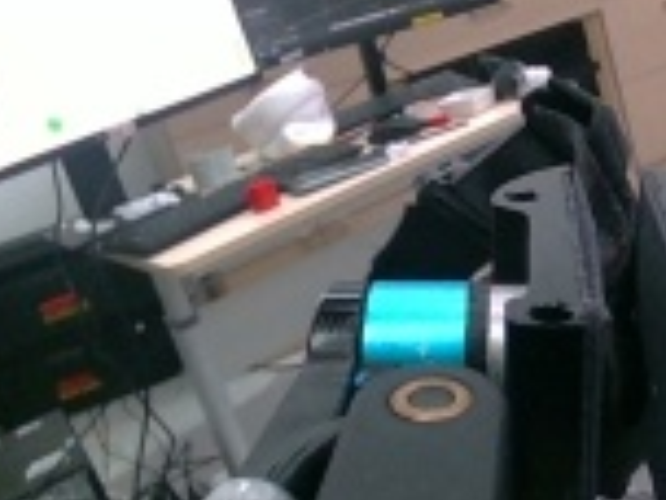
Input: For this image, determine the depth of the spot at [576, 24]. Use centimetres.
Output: Approximately 273 centimetres.
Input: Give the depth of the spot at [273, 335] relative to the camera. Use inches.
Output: Approximately 73 inches.
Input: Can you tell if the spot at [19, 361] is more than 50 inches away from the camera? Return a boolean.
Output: True
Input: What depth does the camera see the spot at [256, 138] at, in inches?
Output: Approximately 70 inches.
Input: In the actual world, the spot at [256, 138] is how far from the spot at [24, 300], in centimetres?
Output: Approximately 116 centimetres.
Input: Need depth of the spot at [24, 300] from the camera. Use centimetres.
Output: Approximately 268 centimetres.
